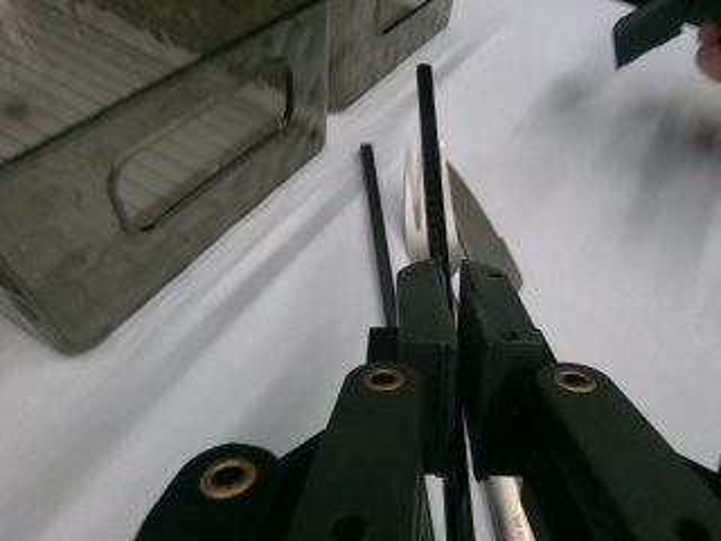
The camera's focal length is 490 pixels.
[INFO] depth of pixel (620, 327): 196 millimeters.
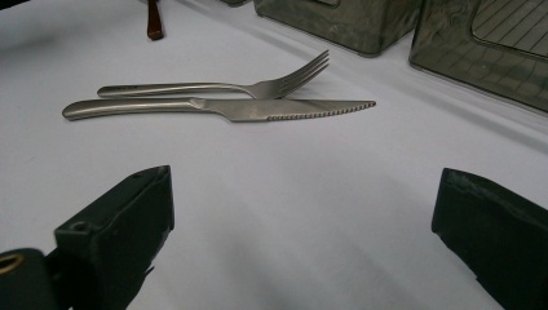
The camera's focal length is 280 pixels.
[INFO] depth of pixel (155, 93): 221 millimeters.
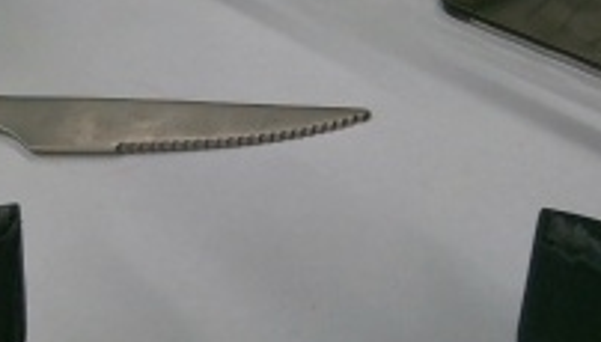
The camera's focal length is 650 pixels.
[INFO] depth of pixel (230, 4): 223 millimeters.
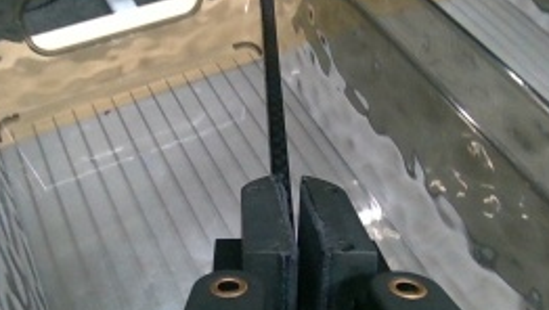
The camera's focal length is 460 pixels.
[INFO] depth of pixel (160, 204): 203 millimeters.
